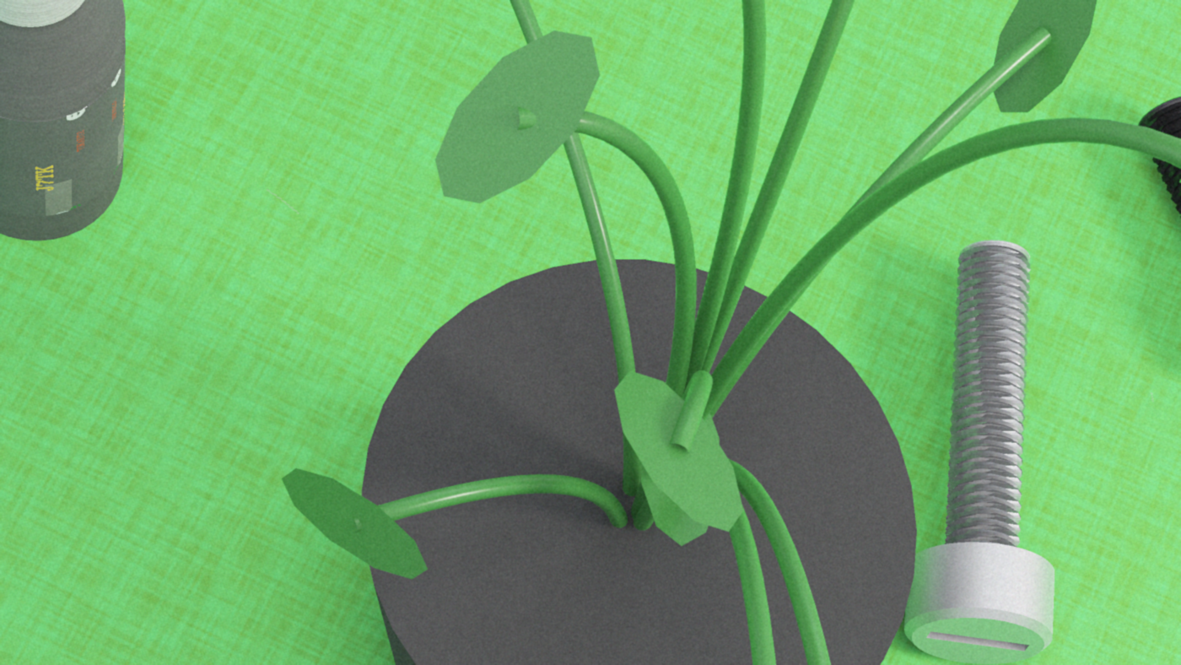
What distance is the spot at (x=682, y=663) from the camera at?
71.0cm
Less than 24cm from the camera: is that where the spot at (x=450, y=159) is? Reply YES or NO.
NO
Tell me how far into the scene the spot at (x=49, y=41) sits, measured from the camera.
77.4cm
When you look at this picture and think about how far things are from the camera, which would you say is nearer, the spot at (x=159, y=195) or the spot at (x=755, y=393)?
the spot at (x=755, y=393)
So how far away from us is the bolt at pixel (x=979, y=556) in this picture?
81.5cm
